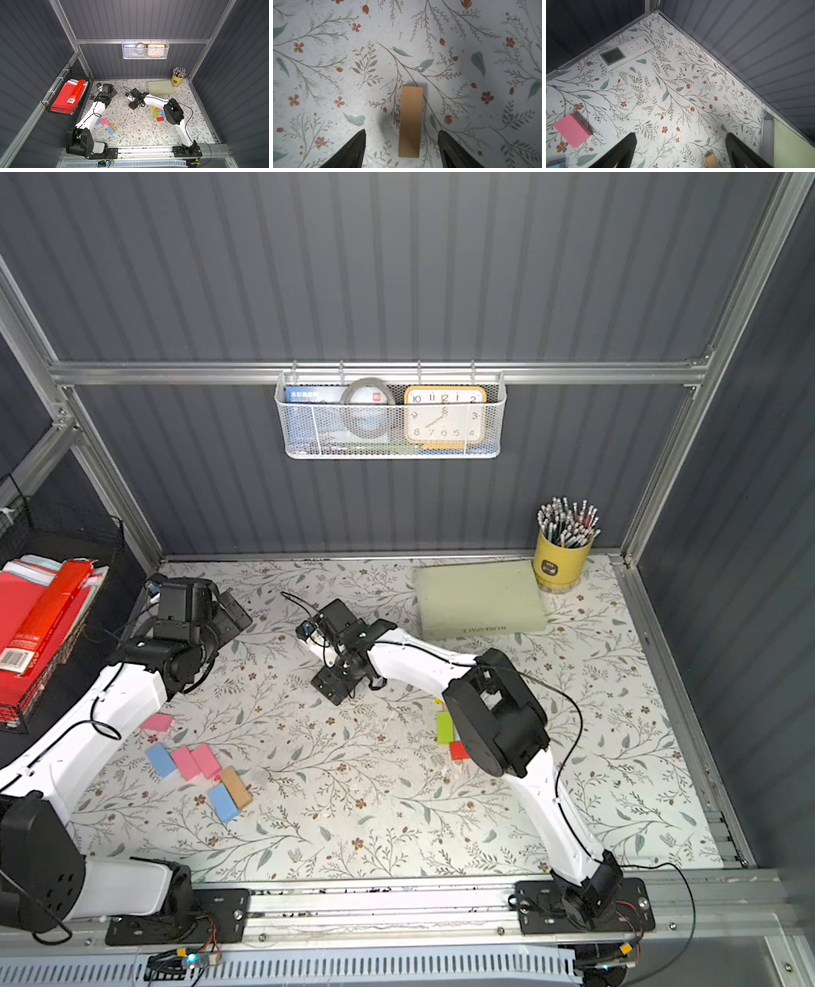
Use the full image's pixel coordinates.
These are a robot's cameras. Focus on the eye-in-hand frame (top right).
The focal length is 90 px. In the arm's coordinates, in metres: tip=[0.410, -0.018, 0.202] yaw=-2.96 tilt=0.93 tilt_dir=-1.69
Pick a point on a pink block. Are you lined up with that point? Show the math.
Pink block: at (573, 131)
Spot straight below the gripper: (655, 130)
Offset right in the picture ≈ -0.166 m
Offset up in the picture ≈ 0.002 m
Picture right, in the arm's axes = (cos(yaw), sin(yaw)) = (cos(-2.96), sin(-2.96)) = (-0.984, -0.181)
Picture up, in the arm's axes = (-sin(yaw), cos(yaw)) = (0.181, -0.984)
Move = offset right × picture right + offset up × picture up = -0.166 × (-0.984, -0.181) + 0.002 × (0.181, -0.984) = (0.164, 0.028) m
New position = tip + move = (0.410, -0.018) + (0.164, 0.028) = (0.574, 0.010) m
Distance to move = √(0.164² + 0.028²) = 0.166 m
Lined up (within 0.02 m)? 0.166 ≥ 0.02, so no
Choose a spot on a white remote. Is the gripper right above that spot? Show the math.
White remote: at (627, 50)
Spot straight below the gripper: (655, 130)
Offset right in the picture ≈ -0.105 m
Offset up in the picture ≈ 0.204 m
Picture right, in the arm's axes = (cos(yaw), sin(yaw)) = (cos(-2.96), sin(-2.96)) = (-0.984, -0.181)
Picture up, in the arm's axes = (-sin(yaw), cos(yaw)) = (0.181, -0.984)
Move = offset right × picture right + offset up × picture up = -0.105 × (-0.984, -0.181) + 0.204 × (0.181, -0.984) = (0.140, -0.182) m
New position = tip + move = (0.410, -0.018) + (0.140, -0.182) = (0.550, -0.200) m
Distance to move = √(0.140² + (-0.182)²) = 0.230 m
Lined up (within 0.02 m)? 0.230 ≥ 0.02, so no
